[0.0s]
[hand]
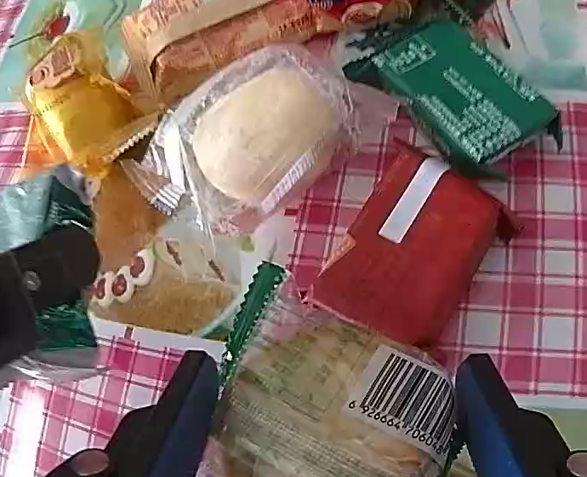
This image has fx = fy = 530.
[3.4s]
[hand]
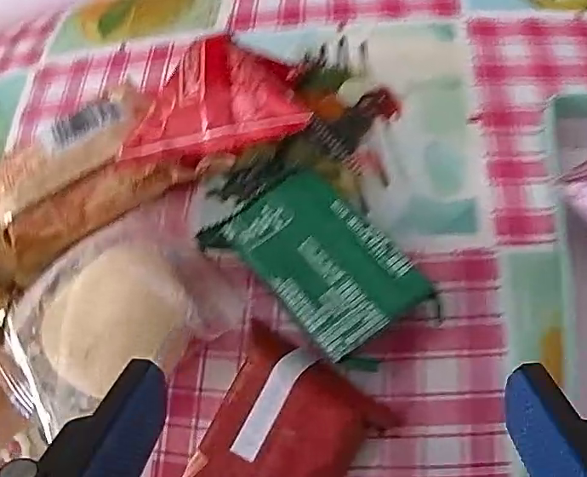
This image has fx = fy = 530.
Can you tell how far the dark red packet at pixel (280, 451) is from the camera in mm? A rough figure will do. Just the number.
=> 132
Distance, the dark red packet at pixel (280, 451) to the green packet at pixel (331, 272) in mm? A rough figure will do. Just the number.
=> 58
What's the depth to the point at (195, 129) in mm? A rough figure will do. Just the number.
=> 180
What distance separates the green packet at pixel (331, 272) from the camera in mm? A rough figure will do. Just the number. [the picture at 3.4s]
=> 164
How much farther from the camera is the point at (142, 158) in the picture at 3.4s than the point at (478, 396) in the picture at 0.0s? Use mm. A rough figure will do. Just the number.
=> 89
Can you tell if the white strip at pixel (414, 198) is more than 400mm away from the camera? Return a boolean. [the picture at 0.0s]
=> False
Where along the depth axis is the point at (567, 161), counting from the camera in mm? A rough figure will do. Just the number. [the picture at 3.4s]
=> 181
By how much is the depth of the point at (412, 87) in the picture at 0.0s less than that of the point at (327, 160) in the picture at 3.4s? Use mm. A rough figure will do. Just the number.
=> 31
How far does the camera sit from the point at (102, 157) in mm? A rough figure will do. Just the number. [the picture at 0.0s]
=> 214
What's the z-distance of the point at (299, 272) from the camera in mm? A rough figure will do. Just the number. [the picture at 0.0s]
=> 191
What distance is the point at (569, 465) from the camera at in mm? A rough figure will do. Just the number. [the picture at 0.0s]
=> 71
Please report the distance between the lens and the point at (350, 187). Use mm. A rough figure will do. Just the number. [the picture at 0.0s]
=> 200
